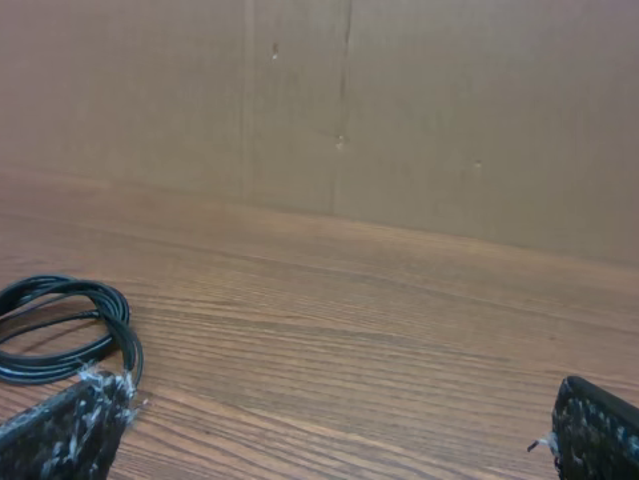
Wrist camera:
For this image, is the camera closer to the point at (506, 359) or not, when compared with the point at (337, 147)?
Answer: Yep.
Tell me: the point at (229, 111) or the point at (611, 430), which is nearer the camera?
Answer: The point at (611, 430).
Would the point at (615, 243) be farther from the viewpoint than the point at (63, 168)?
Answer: Nope.
